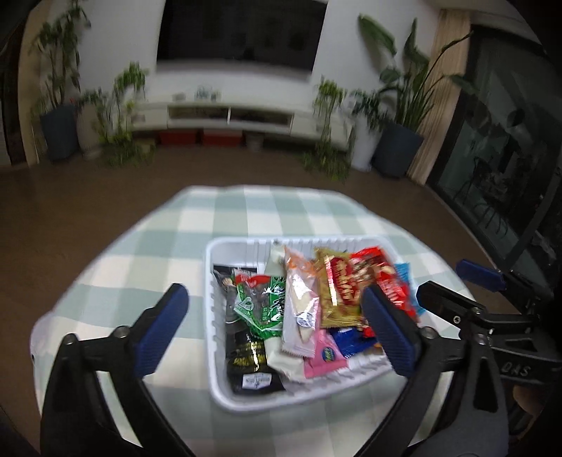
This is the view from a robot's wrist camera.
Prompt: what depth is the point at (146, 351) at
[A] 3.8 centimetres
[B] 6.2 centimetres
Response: [B] 6.2 centimetres

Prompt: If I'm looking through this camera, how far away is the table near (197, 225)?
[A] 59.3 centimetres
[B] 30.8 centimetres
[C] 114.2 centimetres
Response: [B] 30.8 centimetres

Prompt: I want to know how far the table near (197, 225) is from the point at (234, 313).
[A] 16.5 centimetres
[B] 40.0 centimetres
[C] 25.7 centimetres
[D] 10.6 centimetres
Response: [A] 16.5 centimetres

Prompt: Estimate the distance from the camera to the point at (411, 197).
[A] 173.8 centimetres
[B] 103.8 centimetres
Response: [A] 173.8 centimetres

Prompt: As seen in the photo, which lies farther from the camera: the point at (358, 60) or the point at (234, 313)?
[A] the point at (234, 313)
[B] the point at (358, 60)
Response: [B] the point at (358, 60)

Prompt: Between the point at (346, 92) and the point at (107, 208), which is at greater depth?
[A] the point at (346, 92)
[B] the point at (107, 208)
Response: [A] the point at (346, 92)

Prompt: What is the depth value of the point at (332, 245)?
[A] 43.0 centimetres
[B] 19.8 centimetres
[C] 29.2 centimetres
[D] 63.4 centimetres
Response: [C] 29.2 centimetres

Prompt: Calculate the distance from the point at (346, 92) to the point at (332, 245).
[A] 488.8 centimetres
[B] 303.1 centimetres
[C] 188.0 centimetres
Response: [C] 188.0 centimetres

